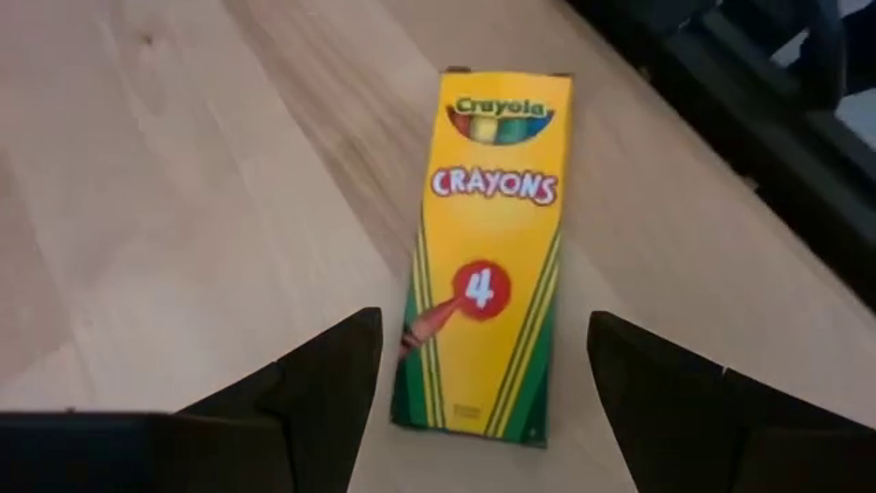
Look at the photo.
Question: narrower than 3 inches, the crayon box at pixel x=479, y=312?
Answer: Yes.

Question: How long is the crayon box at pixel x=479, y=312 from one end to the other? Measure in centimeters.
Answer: It's 9.7 centimeters long.

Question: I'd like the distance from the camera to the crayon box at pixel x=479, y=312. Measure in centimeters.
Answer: 11.1 centimeters or so.

